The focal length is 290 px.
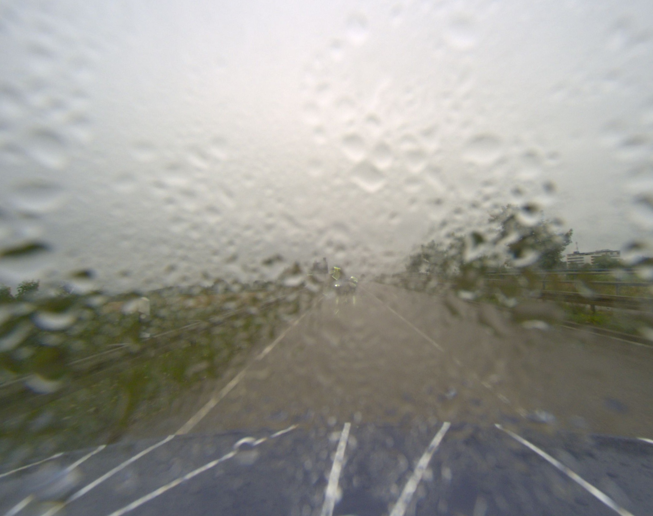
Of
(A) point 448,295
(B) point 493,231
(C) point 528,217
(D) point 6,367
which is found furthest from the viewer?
(B) point 493,231

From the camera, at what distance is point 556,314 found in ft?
26.9

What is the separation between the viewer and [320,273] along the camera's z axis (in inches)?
2365

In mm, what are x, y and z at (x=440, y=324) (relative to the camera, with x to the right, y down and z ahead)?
(3569, 2050, 8748)

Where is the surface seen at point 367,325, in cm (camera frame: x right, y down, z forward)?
(135, 215, 917)

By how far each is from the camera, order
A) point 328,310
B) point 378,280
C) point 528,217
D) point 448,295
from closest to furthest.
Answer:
1. point 328,310
2. point 448,295
3. point 528,217
4. point 378,280

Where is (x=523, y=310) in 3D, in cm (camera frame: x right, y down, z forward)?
(678, 181, 951)

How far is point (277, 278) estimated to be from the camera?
57246 mm

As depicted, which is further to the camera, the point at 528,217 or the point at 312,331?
the point at 528,217

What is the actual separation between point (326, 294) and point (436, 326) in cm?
1570

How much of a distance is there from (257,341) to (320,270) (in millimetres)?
52614

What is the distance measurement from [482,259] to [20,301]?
29.9 metres

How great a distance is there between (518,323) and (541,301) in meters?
1.10

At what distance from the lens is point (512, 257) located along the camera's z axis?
71.7 ft

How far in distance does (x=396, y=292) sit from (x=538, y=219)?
36.7ft

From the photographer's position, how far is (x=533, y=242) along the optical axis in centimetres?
1960

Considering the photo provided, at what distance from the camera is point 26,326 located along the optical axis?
343 inches

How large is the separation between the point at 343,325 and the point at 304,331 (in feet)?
4.25

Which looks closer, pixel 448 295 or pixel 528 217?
pixel 448 295

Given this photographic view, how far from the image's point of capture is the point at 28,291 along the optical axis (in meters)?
9.55

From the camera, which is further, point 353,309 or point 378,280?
point 378,280

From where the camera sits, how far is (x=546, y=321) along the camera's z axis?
310 inches

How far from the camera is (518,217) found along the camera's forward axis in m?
19.1
